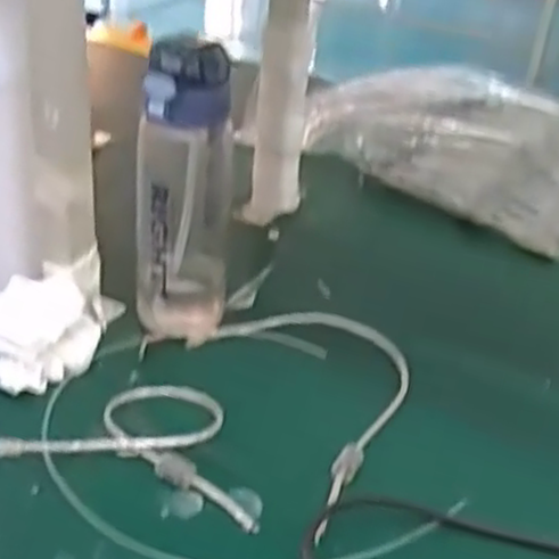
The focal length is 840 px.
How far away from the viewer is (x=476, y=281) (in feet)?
2.681

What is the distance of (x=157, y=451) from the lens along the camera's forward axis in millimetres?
561

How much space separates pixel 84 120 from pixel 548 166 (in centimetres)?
57.6

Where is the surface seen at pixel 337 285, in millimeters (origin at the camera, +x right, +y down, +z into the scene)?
(55, 6, 798)

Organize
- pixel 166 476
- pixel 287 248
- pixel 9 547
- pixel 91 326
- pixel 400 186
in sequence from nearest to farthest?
pixel 9 547 < pixel 166 476 < pixel 91 326 < pixel 287 248 < pixel 400 186

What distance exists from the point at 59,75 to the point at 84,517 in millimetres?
308

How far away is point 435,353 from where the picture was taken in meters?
0.692

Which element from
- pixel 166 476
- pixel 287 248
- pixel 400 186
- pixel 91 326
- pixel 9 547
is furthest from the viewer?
pixel 400 186

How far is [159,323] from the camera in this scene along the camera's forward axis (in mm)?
679

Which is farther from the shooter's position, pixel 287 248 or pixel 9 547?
pixel 287 248

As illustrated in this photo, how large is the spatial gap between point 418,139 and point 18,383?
1.828 ft

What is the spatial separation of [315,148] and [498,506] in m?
0.554

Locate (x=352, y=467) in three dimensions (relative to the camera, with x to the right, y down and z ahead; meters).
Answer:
(0.050, 0.129, 0.569)

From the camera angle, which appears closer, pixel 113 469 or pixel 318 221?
pixel 113 469

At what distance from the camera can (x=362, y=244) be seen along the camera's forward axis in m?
0.894

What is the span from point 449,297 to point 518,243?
15.0cm

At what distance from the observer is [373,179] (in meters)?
0.992

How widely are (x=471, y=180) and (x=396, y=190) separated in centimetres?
9.3

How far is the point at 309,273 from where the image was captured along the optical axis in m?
0.811

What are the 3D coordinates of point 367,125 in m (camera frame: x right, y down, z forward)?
(0.111, -0.194, 1.084)

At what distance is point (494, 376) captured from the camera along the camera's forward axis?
68.5cm

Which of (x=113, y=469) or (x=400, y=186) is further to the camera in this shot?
(x=400, y=186)

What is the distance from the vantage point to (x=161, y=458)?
0.556 m
